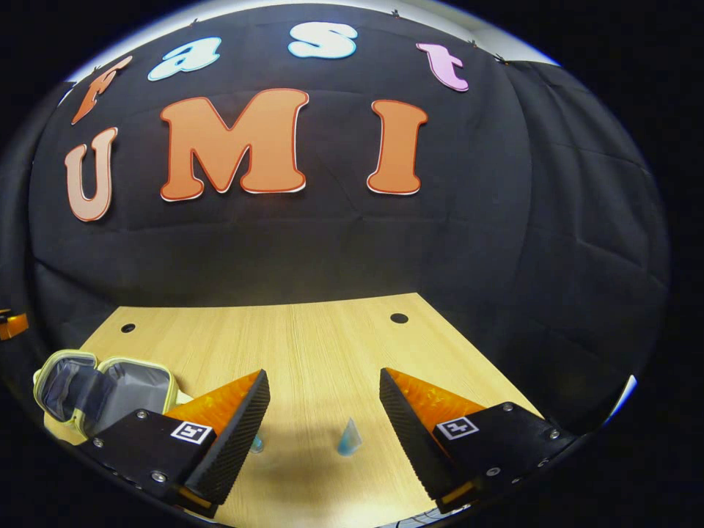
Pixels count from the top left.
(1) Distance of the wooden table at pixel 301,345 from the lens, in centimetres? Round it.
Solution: 53 centimetres.
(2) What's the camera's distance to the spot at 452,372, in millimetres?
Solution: 449 millimetres.
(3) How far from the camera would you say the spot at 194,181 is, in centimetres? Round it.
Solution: 44 centimetres.
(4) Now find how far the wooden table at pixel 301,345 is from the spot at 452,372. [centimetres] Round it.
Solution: 36 centimetres.
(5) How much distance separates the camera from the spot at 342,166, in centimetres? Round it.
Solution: 54 centimetres.
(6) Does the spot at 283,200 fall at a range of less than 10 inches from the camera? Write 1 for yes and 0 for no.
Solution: 0
